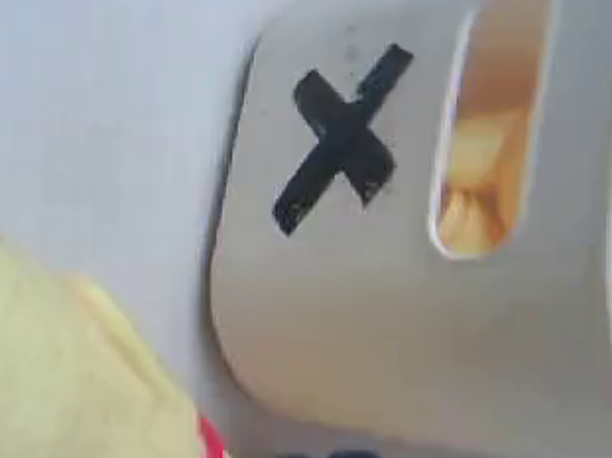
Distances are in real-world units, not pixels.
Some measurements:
Measured point to point, the spot at [388, 154] and the spot at [87, 346] are 10 centimetres apart.
Between the spot at [603, 396] and the spot at [557, 12], the distance is 10 centimetres.
The depth of the spot at [587, 10] is 24 centimetres.
Taking the spot at [60, 305] as the reference, the spot at [557, 12] is farther away by 4 centimetres.
